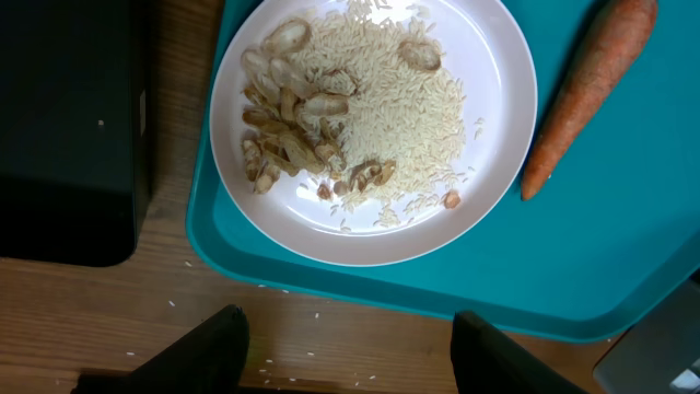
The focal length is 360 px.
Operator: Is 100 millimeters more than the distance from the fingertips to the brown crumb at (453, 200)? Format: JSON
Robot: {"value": false}
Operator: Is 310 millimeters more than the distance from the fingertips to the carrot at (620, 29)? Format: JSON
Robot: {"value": true}
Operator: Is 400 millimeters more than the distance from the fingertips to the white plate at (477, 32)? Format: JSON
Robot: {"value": true}
